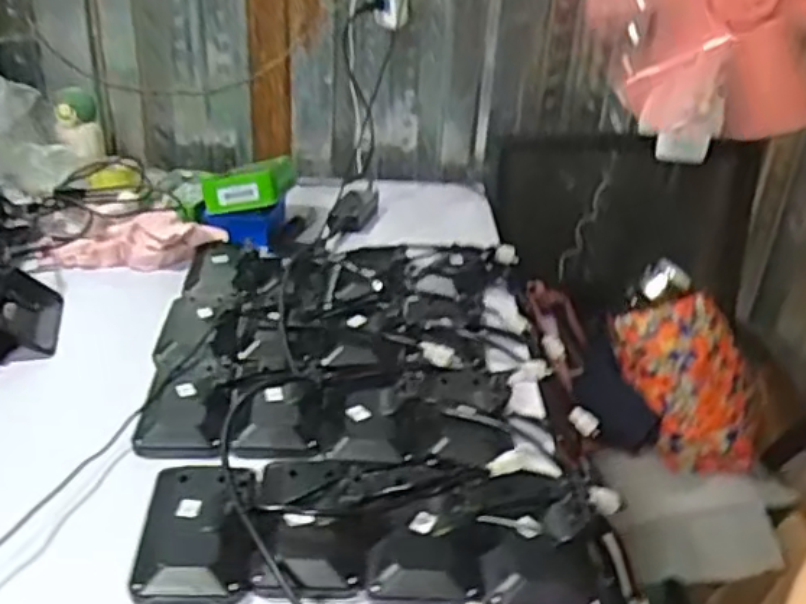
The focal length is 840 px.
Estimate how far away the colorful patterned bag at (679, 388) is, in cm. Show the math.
Edge pixels: (657, 303), (725, 473)
Real span ≈ 28.4 cm
Span in pixels = sqrt((725 - 657)^2 + (473 - 303)^2) = 183 px
Distance from the camera = focal length * real span / span in pixels = 840 * 28.4 / 183 = 130.4 cm
